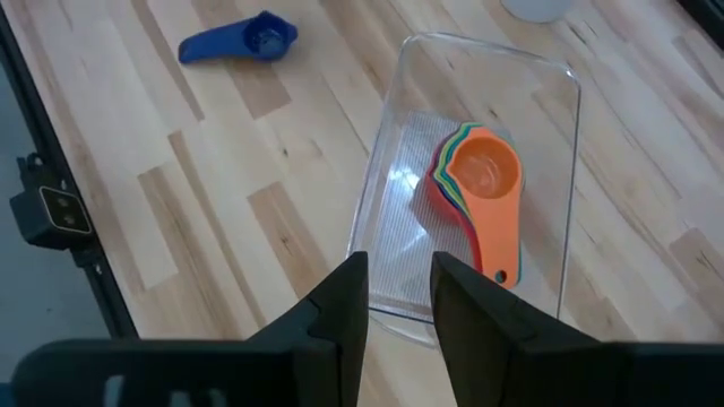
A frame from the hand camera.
Input: I'd like the distance from the camera to pixel (623, 40).
Output: I'd say 444 millimetres.
Input: I'd like the distance from the camera to pixel (429, 87).
Output: I'd say 414 millimetres.
Input: I'd like the distance from the camera to pixel (153, 92).
Output: I'd say 395 millimetres.
